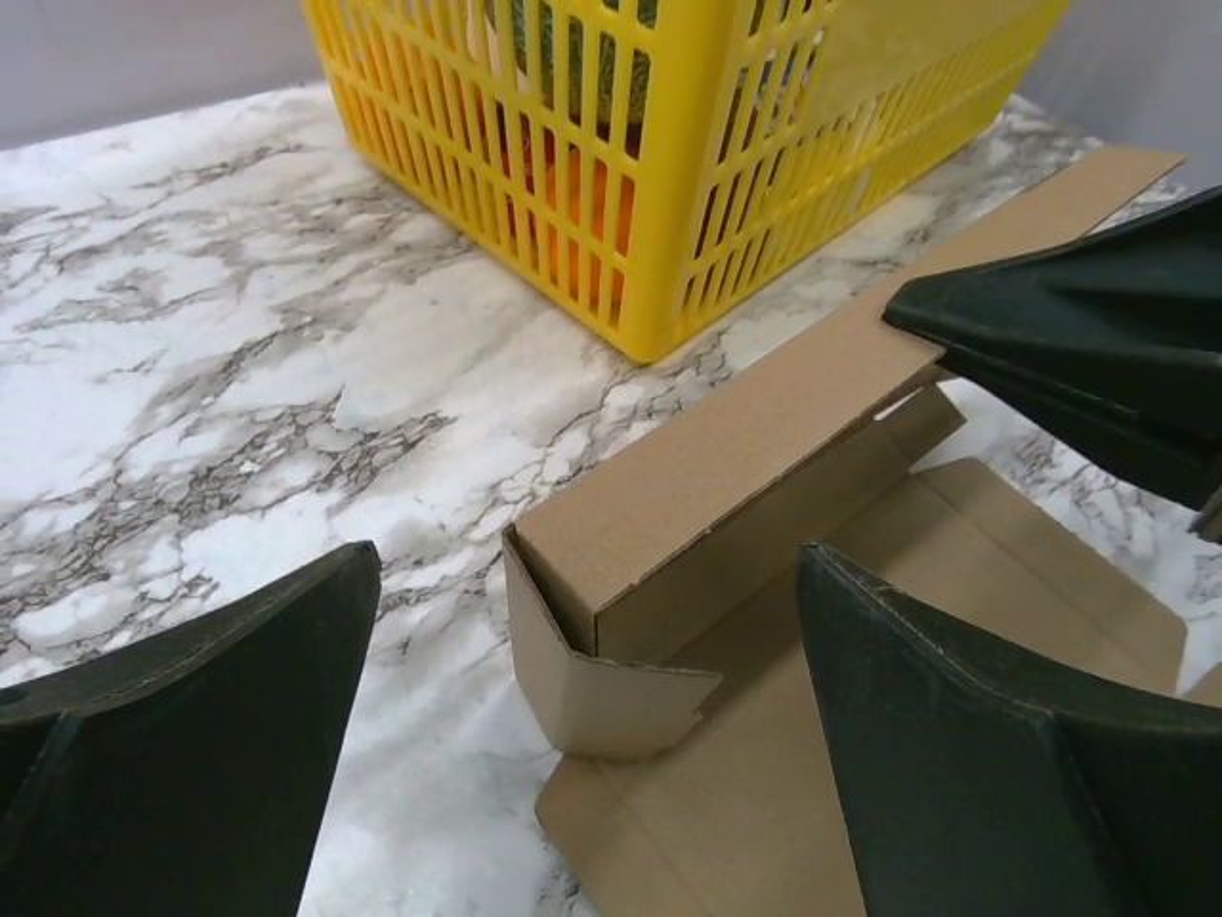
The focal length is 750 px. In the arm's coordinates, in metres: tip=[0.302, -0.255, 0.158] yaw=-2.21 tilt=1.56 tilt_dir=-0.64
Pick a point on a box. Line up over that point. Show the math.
Box: at (690, 797)
Where the gripper would land: (582, 581)
Gap right in the image ≈ 0.044 m
Gap up in the image ≈ -0.005 m
Image right, in the arm's axes = (cos(yaw), sin(yaw)) = (cos(-2.21), sin(-2.21)) = (-0.597, -0.803)
Image up, in the arm's axes = (-sin(yaw), cos(yaw)) = (0.803, -0.597)
Move = gap right · image right + gap up · image up = 0.044 · (-0.597, -0.803) + (-0.005) · (0.803, -0.597) = (-0.030, -0.032) m
Goal = tip + move = (0.302, -0.255) + (-0.030, -0.032) = (0.272, -0.287) m
Length of the move = √((-0.030)² + (-0.032)²) = 0.044 m
Lined up already (within 0.02 m)? 0.044 ≥ 0.02, so no
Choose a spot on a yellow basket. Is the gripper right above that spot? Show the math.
Yellow basket: at (646, 153)
Where the gripper would land: (582, 581)
Gap right in the image ≈ 0.018 m
Gap up in the image ≈ 0.179 m
Image right, in the arm's axes = (cos(yaw), sin(yaw)) = (cos(-2.21), sin(-2.21)) = (-0.597, -0.803)
Image up, in the arm's axes = (-sin(yaw), cos(yaw)) = (0.803, -0.597)
Move = gap right · image right + gap up · image up = 0.018 · (-0.597, -0.803) + 0.179 · (0.803, -0.597) = (0.133, -0.121) m
Goal = tip + move = (0.302, -0.255) + (0.133, -0.121) = (0.435, -0.376) m
Length of the move = √(0.133² + (-0.121)²) = 0.180 m
Lined up (within 0.02 m)? 0.180 ≥ 0.02, so no
